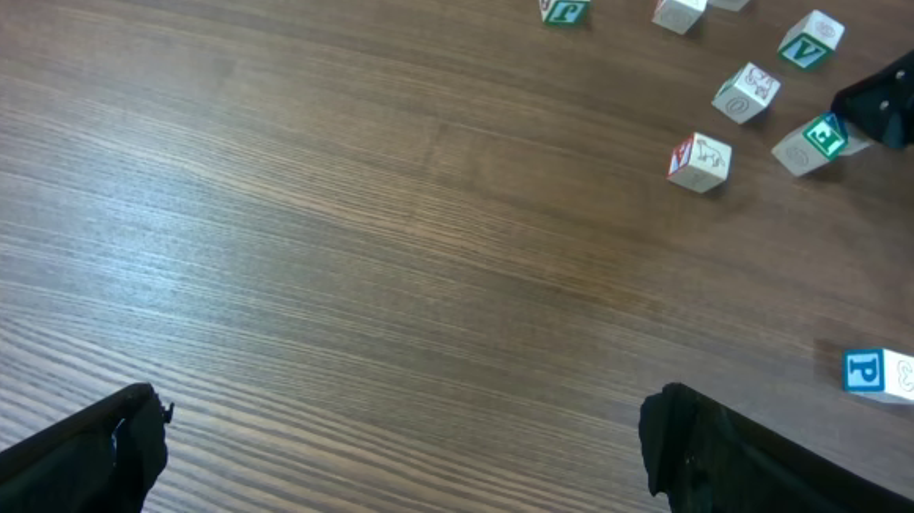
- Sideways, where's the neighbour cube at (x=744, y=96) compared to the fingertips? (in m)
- Around 0.265 m right.
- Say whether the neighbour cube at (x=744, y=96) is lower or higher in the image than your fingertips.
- In the image, the neighbour cube at (x=744, y=96) appears higher than the fingertips.
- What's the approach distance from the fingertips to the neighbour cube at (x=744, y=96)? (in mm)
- 339 mm or so.
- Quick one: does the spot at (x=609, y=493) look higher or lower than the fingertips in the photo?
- The spot at (x=609, y=493) is lower in the photo.
